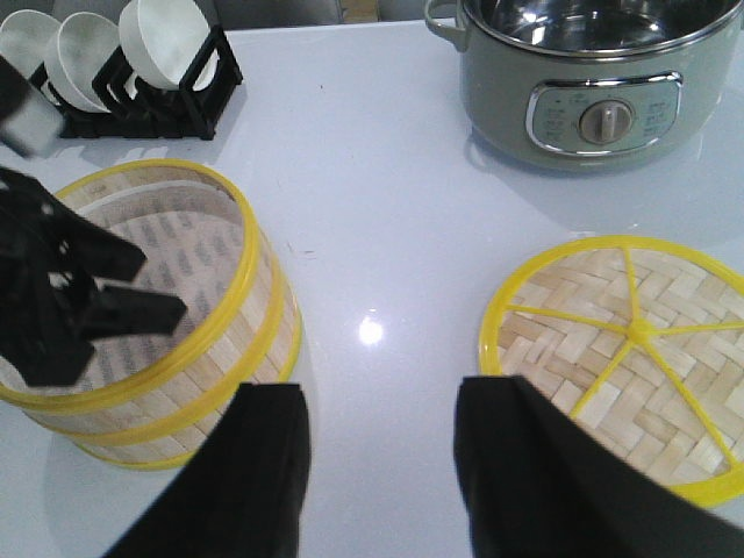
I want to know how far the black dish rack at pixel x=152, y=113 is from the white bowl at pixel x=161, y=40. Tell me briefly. Best guess: 0.086 m.
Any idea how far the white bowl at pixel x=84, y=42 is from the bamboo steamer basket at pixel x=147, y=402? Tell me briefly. roughly 0.520 m
